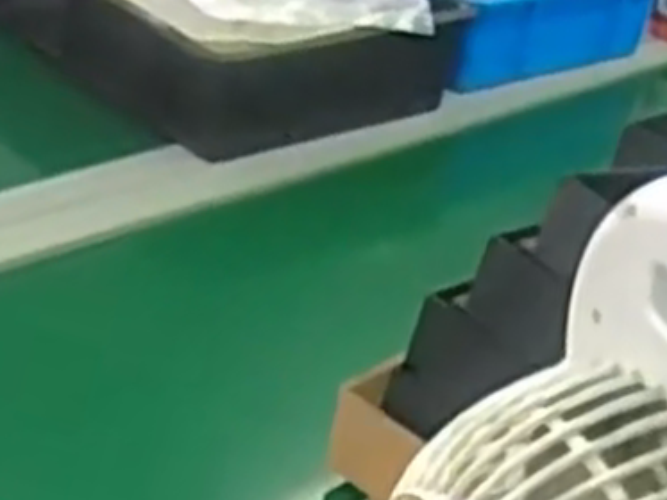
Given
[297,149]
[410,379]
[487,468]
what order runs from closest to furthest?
[487,468], [410,379], [297,149]

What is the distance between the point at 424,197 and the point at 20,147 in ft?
1.435

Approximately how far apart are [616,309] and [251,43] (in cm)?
59.7

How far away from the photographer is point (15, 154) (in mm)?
1407

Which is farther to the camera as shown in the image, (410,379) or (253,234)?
(253,234)

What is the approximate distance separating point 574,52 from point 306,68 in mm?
338

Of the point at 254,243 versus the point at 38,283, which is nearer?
the point at 38,283

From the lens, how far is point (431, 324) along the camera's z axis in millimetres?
696

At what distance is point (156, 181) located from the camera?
1.038m

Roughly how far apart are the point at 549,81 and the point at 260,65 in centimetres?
34.0

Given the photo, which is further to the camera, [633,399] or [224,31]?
[224,31]

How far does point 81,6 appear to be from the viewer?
1.109m

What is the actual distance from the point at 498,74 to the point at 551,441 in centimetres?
81.8

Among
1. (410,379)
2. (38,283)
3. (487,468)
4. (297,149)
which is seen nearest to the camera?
(487,468)

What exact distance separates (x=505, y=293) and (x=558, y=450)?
23.1 cm

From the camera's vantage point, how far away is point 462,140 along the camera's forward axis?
121.5 centimetres

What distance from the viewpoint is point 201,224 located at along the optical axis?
1.075 meters

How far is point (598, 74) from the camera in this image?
1299mm

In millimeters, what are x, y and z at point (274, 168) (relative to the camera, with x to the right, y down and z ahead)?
(-46, -63, 1095)

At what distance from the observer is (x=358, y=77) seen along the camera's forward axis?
1118 millimetres

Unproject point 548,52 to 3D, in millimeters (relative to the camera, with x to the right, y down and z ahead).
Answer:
(191, -177, 1268)

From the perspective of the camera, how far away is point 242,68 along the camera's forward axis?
1.027 meters

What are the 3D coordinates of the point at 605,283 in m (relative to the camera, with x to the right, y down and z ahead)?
(0.093, 0.011, 0.487)
